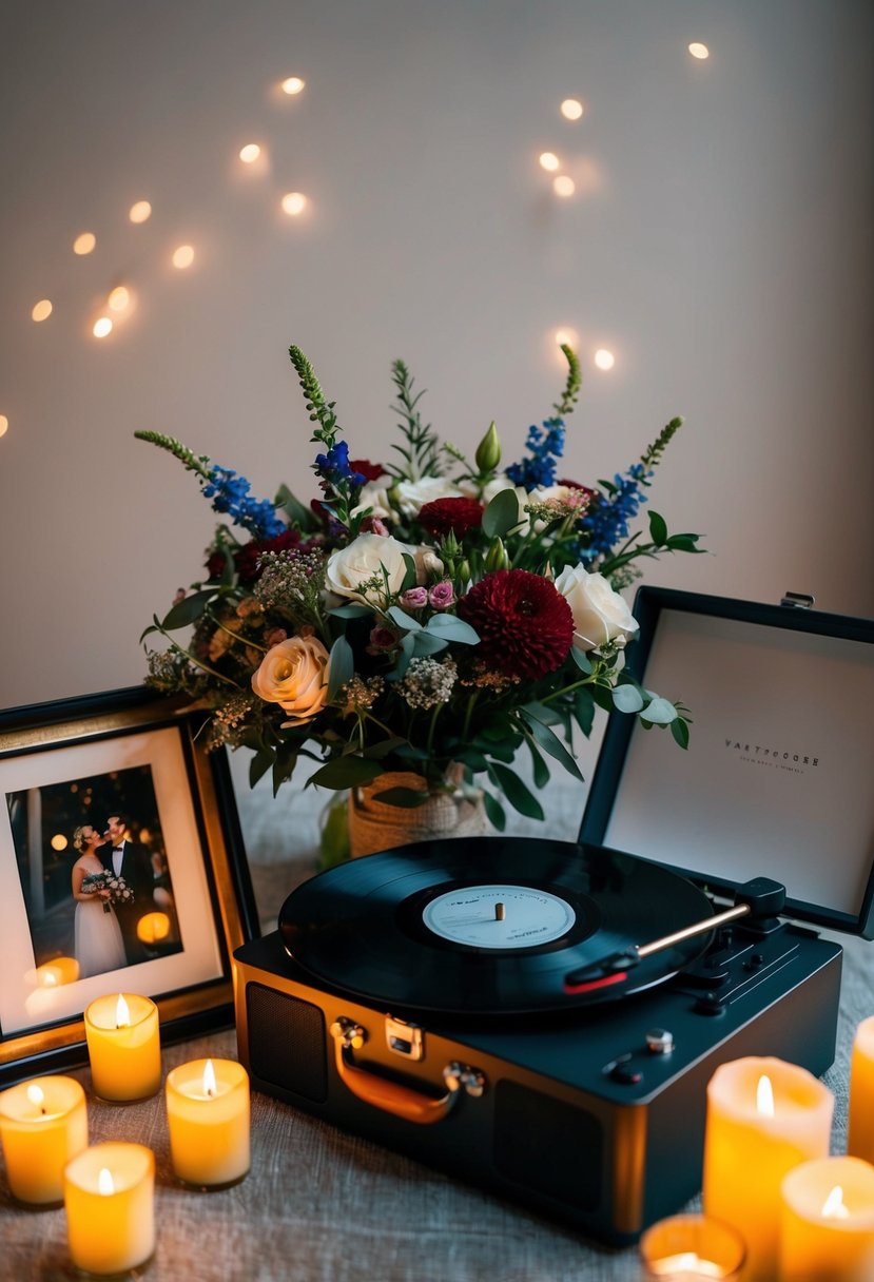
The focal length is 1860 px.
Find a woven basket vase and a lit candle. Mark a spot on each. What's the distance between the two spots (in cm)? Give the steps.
Woven basket vase: pixel (413, 819), depth ≈ 142.7 cm
Lit candle: pixel (209, 1122), depth ≈ 114.5 cm
Difference across the image ≈ 20.1 cm
Depth difference = 142.7 − 114.5 = 28.2 cm
Distance = √(difference across the image² + depth difference²) = √(20.1² + 28.2²) = 34.6 cm
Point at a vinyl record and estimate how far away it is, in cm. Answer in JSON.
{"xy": [487, 926], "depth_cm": 122.1}
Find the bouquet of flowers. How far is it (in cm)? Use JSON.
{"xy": [416, 607], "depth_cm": 130.2}
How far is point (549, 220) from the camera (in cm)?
178.2
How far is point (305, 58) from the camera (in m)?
1.685
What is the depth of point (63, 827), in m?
1.324
